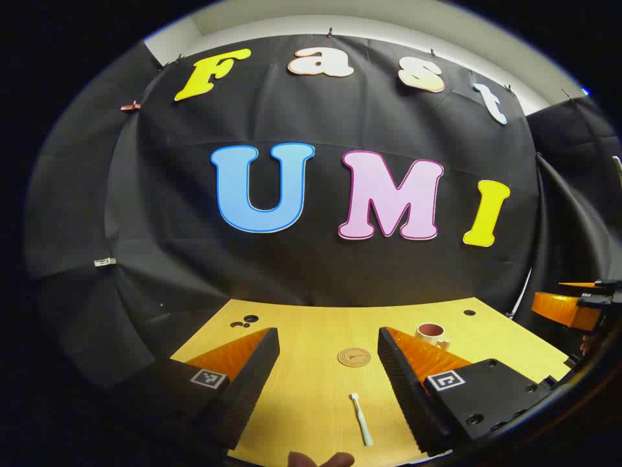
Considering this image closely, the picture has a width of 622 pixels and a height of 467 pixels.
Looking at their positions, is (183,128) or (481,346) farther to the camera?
(183,128)

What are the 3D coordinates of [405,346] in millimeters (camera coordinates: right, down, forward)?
(60, 84, 106)

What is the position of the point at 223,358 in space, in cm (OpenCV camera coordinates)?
(-5.4, 8.3, 9.5)

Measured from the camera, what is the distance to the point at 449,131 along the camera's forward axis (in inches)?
21.87

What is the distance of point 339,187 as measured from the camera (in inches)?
25.03

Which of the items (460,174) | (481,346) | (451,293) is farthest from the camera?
(451,293)

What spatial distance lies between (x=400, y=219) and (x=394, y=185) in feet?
0.435

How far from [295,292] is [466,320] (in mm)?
667

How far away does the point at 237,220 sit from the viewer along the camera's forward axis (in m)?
0.659

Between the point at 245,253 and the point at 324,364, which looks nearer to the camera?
the point at 324,364

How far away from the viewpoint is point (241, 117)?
595mm

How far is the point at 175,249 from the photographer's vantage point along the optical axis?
658 millimetres

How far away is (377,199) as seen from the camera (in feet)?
2.081

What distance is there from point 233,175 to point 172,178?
0.873 feet

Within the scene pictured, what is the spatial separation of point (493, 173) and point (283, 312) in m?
1.042

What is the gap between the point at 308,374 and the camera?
1.244 feet

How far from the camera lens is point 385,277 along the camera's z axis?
701 millimetres

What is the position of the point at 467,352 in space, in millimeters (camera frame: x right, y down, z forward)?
(433, 385, 366)

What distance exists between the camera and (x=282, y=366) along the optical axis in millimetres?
405

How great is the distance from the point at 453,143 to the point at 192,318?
4.158ft

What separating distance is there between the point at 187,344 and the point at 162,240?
431 mm

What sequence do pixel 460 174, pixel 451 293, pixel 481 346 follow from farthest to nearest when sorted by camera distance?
1. pixel 451 293
2. pixel 460 174
3. pixel 481 346
